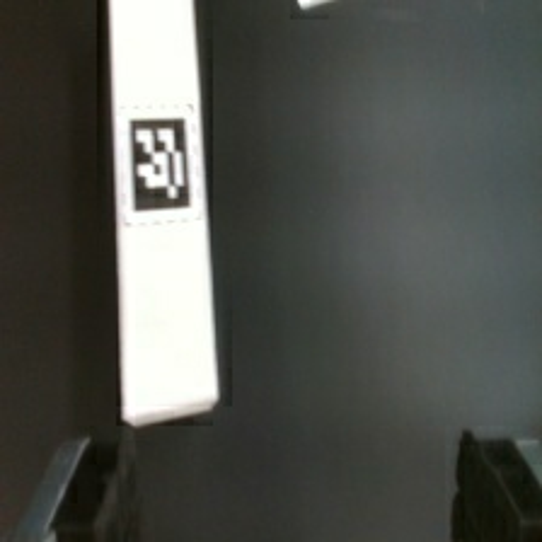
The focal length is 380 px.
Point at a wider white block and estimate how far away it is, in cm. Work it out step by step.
Location: (165, 318)
Edge pixels: (118, 213), (205, 210)
Apparent span = √((205 - 118)² + (213 - 210)²) = 87 px
Actual span ≈ 3.0 cm
Depth = focal length × actual span / apparent span = 380 × 3.0 / 87 = 13.1 cm
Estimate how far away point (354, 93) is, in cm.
19.8
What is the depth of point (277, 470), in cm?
16.2
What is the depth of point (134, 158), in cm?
13.8
